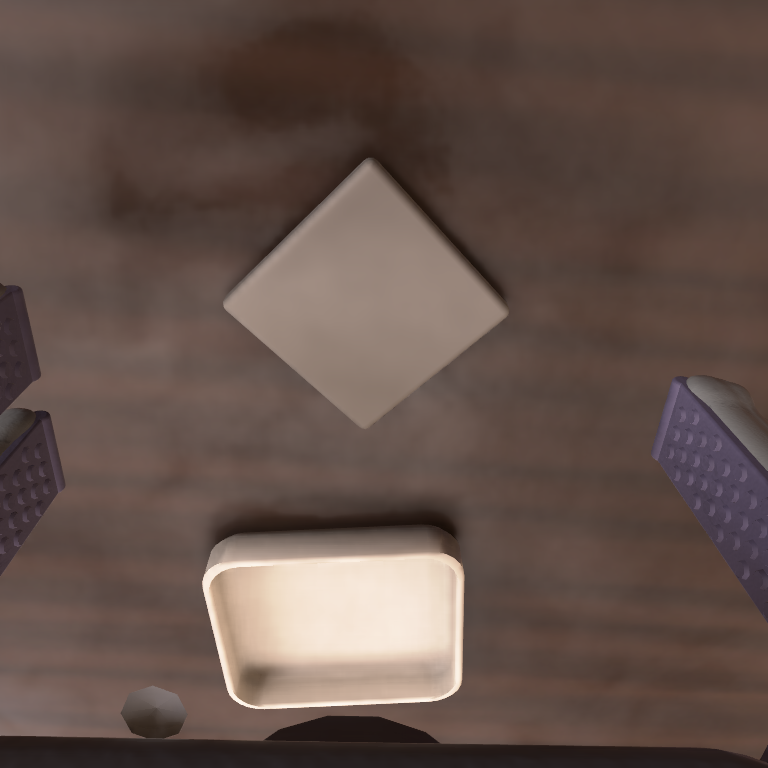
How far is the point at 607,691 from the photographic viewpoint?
24.1 cm

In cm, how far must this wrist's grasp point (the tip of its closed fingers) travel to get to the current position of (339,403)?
4.1

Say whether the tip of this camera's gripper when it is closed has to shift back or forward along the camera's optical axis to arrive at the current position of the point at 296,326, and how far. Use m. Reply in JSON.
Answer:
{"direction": "forward", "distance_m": 0.030}

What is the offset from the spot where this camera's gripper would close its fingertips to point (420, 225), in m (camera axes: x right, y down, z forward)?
(0.013, -0.039, 0.018)

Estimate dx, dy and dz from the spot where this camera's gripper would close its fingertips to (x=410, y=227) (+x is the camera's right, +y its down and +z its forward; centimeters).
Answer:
(1.1, -3.9, 1.8)

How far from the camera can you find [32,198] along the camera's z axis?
5.99 inches

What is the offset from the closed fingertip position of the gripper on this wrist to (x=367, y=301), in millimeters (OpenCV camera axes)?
(1, -23, 27)

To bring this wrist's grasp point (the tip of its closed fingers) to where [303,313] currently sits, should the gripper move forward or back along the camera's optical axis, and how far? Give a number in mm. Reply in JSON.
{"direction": "forward", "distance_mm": 28}

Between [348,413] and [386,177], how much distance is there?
6.1 centimetres

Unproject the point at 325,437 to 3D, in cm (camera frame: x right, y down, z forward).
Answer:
(-1.6, 1.5, 18.5)

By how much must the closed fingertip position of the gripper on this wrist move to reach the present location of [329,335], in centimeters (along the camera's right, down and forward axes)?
(-0.8, -1.6, 3.1)

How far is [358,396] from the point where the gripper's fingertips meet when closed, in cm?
4.0

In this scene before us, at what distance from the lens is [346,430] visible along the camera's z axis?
0.605ft

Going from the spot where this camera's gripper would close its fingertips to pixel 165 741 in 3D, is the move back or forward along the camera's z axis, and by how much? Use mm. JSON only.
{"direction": "back", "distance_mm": 110}

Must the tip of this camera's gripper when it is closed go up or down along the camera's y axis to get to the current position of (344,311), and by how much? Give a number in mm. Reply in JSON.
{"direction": "up", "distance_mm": 21}

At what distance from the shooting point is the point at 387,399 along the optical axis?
0.567ft

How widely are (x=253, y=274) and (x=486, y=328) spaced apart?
0.187 ft

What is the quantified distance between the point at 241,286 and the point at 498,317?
6.2 cm

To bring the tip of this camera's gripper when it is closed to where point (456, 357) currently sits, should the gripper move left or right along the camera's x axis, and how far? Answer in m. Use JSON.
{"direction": "right", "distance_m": 0.024}

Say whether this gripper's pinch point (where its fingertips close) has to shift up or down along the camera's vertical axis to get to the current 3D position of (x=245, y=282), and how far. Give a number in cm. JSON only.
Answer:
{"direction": "up", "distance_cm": 2.8}
